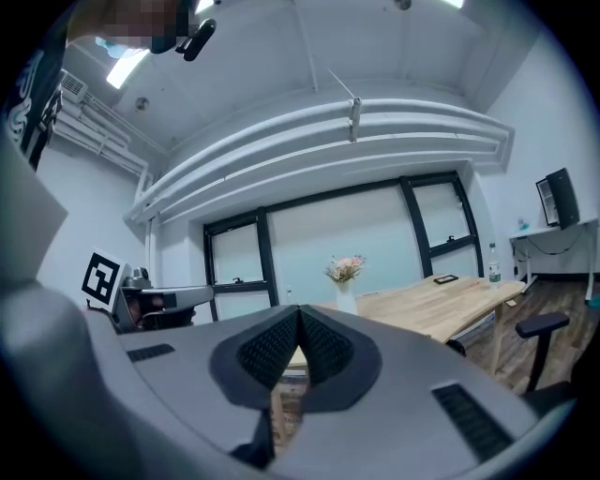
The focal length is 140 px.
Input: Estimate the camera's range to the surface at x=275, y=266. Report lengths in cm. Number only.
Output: 158.1
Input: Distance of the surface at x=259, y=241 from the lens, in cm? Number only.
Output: 157.3
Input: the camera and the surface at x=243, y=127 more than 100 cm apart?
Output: yes
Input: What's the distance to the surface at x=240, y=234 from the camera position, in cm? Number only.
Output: 167.7
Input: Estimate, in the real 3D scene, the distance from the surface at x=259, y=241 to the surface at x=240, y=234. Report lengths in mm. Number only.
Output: 304
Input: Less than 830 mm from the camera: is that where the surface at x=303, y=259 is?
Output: no
